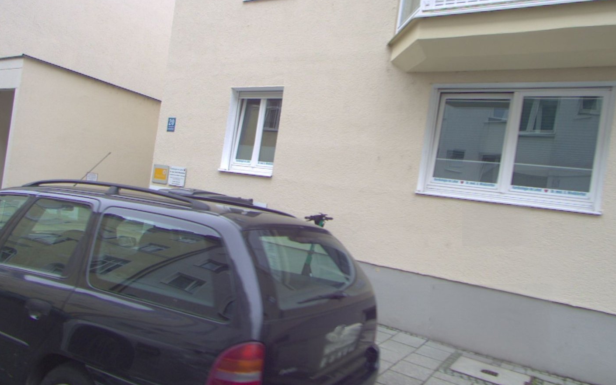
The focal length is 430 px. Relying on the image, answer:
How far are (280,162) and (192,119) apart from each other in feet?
7.03

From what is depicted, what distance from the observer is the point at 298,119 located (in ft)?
21.4

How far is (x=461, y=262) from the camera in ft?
16.7

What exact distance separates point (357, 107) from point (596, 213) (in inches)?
122

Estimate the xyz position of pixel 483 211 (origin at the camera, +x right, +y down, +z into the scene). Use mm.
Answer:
(2062, 211, 5037)

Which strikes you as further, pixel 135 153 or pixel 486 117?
pixel 135 153

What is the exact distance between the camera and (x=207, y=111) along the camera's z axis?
7554mm

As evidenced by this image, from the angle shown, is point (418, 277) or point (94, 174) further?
point (94, 174)

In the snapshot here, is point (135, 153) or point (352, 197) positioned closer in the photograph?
point (352, 197)

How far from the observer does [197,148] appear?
764 centimetres

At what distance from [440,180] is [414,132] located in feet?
2.23

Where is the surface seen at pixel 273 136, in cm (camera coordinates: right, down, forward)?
(-83, -132, 1067)

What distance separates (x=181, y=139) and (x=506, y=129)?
17.6 ft

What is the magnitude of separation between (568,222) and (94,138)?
1227 cm

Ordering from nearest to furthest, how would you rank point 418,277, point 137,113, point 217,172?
point 418,277 < point 217,172 < point 137,113

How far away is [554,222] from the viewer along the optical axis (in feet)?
15.2

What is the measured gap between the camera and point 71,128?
1219cm

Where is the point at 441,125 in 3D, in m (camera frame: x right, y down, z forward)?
(1.75, -0.84, 5.67)

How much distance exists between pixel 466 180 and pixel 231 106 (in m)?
3.99

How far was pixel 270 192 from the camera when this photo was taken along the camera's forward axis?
667 centimetres

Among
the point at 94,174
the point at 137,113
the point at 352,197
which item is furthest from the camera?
the point at 137,113

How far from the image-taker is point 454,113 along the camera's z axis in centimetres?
569

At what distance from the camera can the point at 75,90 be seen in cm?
1222
